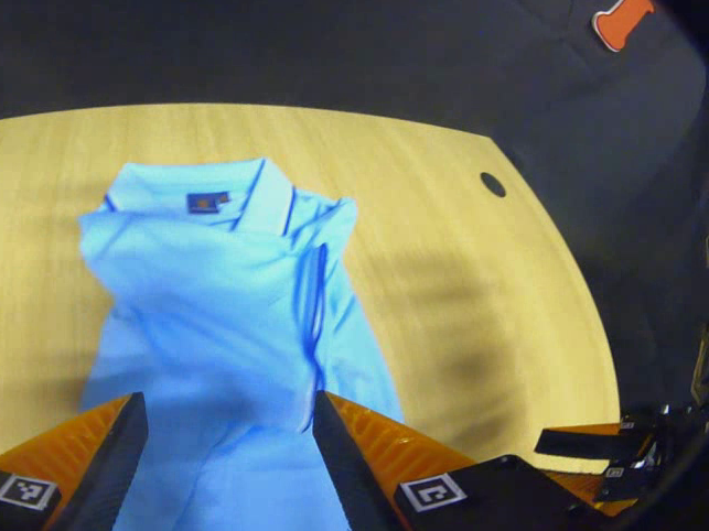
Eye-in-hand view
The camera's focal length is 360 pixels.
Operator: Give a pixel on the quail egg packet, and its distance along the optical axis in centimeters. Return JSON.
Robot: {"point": null, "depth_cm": null}
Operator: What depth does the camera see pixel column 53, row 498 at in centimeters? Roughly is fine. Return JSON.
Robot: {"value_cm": 4}
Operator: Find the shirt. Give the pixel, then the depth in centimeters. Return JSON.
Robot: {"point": [223, 296], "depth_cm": 24}
